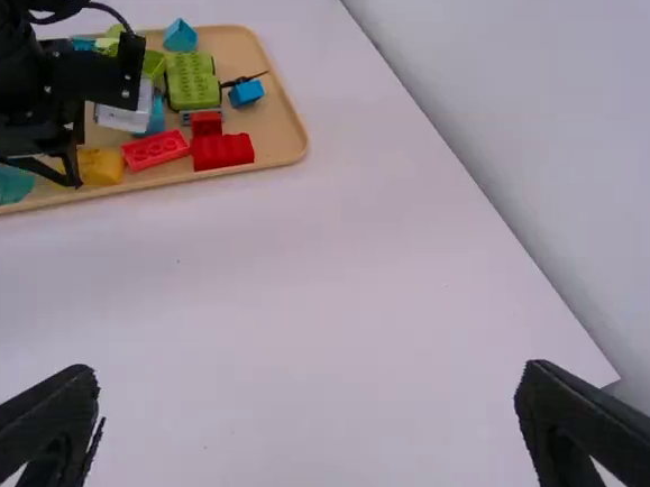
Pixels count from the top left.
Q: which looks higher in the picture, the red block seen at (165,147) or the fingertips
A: the red block seen at (165,147)
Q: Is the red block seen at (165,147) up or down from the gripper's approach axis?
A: down
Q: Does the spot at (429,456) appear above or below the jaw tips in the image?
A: below
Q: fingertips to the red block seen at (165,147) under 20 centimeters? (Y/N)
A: N
